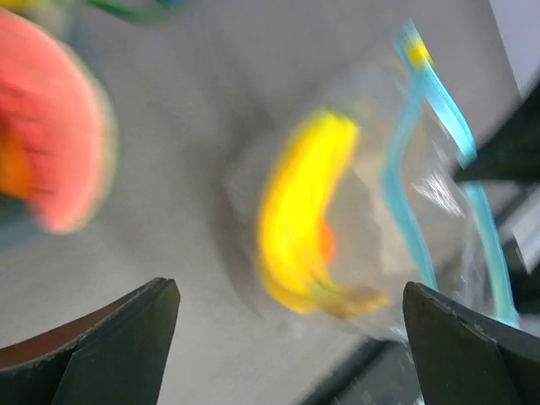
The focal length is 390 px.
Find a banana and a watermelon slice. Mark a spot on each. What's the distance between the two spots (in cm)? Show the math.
Banana: at (313, 162), depth: about 32.4 cm
Watermelon slice: at (36, 84), depth: about 23.9 cm
Offset across the image: about 17.9 cm
Depth offset = 32.4 - 23.9 = 8.5 cm
Total distance = sqrt(offset across the image^2 + depth offset^2) = sqrt(17.9^2 + 8.5^2) = 19.8 cm
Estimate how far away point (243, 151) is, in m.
0.43
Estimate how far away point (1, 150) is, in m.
0.25
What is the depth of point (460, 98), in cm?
59.5
